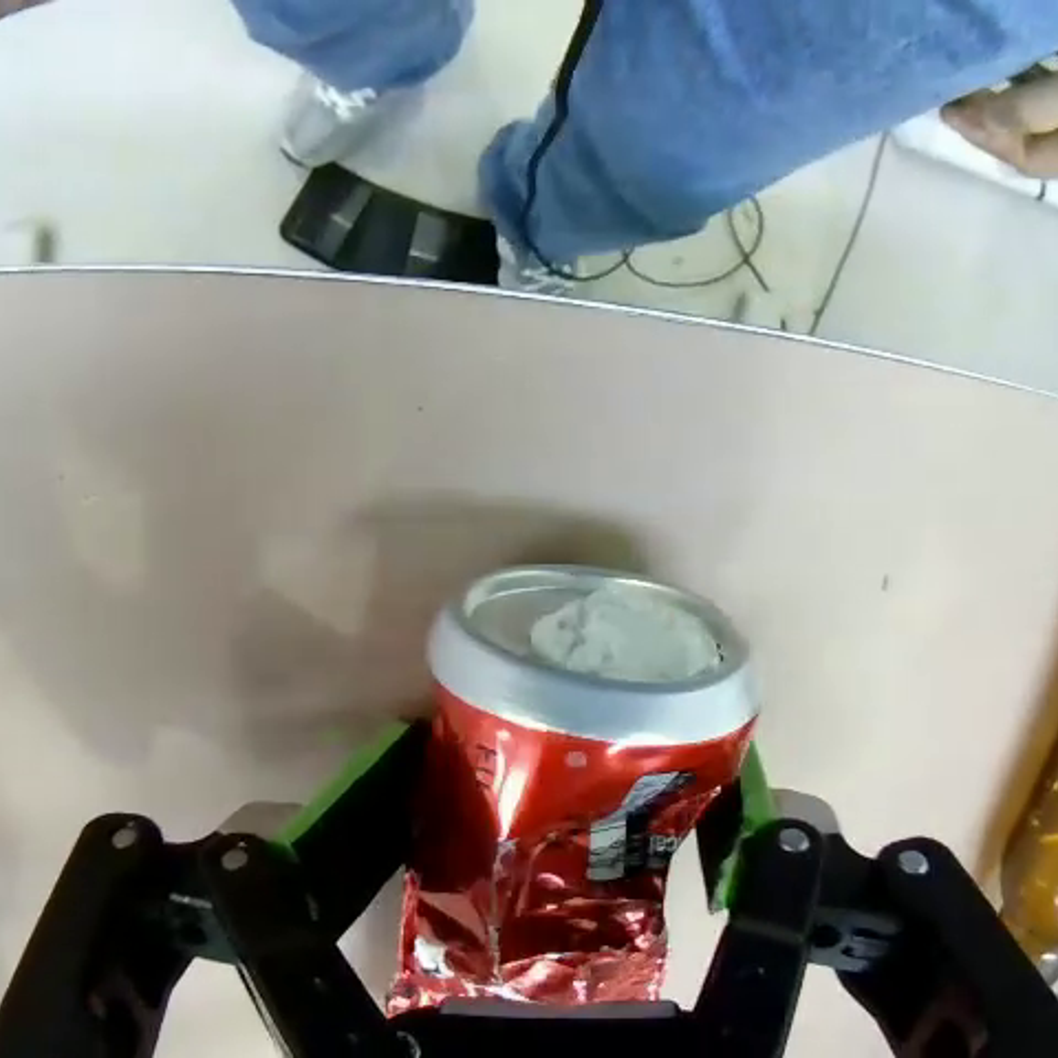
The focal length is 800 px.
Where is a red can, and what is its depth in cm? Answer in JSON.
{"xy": [598, 704], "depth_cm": 9.8}
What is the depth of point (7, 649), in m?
0.118
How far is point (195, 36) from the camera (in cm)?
74.3
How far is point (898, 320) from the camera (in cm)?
108.0
